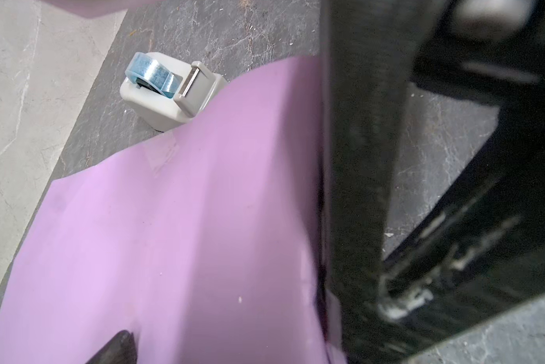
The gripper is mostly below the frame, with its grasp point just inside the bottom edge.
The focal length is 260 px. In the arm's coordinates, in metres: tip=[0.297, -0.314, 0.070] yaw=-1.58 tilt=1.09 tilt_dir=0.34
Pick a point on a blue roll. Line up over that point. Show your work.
Blue roll: pixel (151, 73)
Going straight down, the gripper lands at: (240, 351)
Gap right in the picture ≈ -0.090 m
Gap up in the picture ≈ 0.206 m
Picture right, in the arm's axes = (cos(yaw), sin(yaw)) = (cos(-1.58), sin(-1.58)) = (-0.009, -1.000)
Picture up, in the arm's axes = (-sin(yaw), cos(yaw)) = (1.000, -0.009)
Move = gap right × picture right + gap up × picture up = -0.090 × (-0.009, -1.000) + 0.206 × (1.000, -0.009) = (0.207, 0.088) m
New position = tip + move = (0.297, -0.314) + (0.207, 0.088) = (0.504, -0.226) m
Distance to move = √(0.207² + 0.088²) = 0.225 m
Lined up already (within 0.02 m)? 0.225 ≥ 0.02, so no
